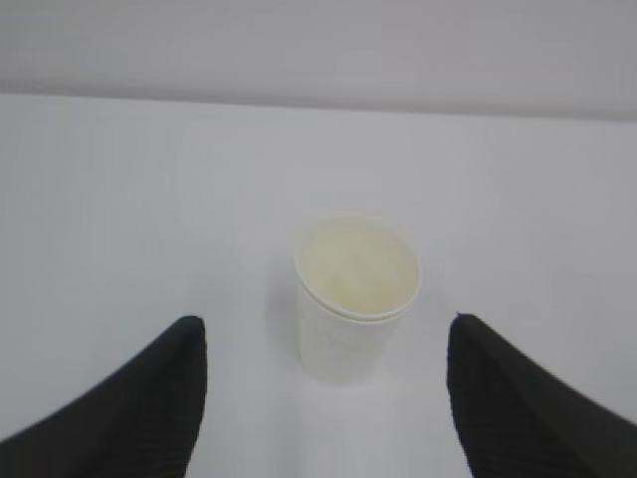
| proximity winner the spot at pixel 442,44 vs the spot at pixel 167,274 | the spot at pixel 167,274 |
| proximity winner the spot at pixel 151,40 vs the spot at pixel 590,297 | the spot at pixel 590,297 |
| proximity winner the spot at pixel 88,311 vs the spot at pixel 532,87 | the spot at pixel 88,311 |
